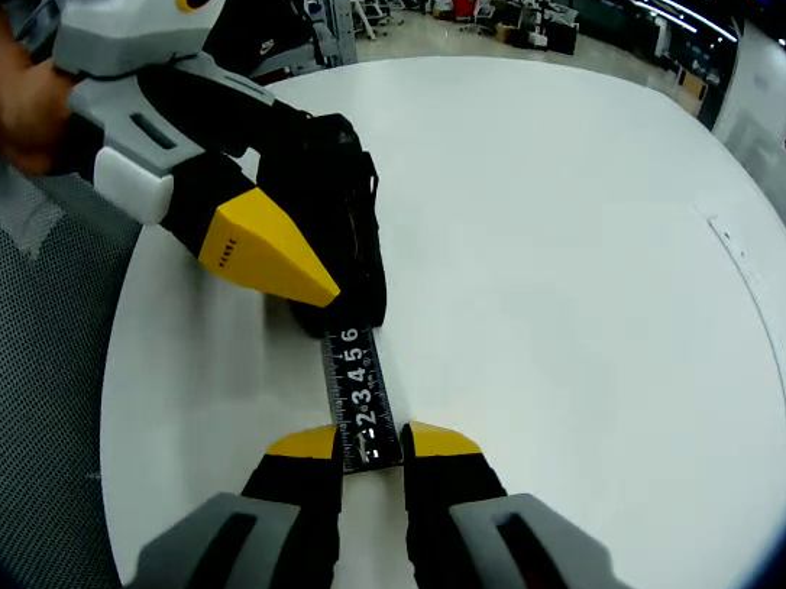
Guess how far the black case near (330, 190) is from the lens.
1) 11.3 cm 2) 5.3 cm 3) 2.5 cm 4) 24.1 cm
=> 1
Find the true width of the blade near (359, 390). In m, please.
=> 0.022 m
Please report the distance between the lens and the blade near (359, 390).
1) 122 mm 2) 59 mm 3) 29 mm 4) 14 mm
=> 1
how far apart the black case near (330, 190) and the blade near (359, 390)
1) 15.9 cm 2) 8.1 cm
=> 2
